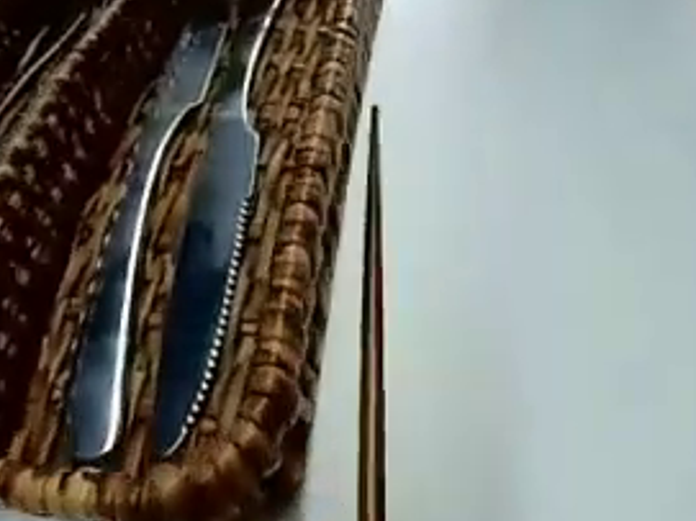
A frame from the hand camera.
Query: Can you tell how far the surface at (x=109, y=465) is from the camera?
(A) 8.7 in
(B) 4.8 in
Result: B
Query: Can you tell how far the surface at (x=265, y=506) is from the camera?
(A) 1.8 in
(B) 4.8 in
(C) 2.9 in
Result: B
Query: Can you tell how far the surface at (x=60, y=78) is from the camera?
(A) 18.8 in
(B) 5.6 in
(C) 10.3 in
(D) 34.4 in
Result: B
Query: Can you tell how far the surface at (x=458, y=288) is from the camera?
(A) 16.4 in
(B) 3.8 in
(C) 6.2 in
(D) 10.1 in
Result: C
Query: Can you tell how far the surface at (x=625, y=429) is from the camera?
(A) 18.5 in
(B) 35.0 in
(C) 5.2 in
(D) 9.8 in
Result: C
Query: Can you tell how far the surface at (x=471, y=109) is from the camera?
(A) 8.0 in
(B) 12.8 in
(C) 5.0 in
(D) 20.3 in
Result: A
